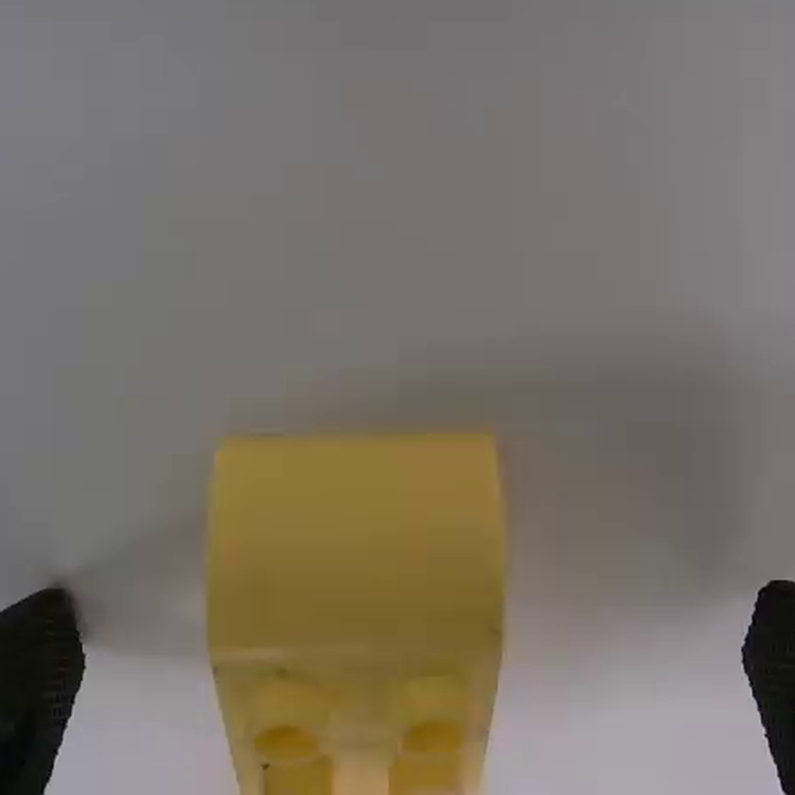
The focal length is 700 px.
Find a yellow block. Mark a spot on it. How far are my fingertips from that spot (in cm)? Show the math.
Where the fingertips would meet: at (416, 625), depth ≈ 9.5 cm
Yellow block: at (357, 554), depth ≈ 7.8 cm
Forward = object depth − fingertip depth = 7.8 − 9.5 = -1.7 cm
Right of the fingertips ≈ -0.7 cm
Down from the fingertips ≈ -1.4 cm
Distance = √(forward² + right² + down²) = √((-1.7)² + (-0.7)² + (-1.4)²) = 2.3 cm
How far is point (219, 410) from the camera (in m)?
0.079
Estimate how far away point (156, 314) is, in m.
0.071
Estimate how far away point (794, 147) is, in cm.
6.5
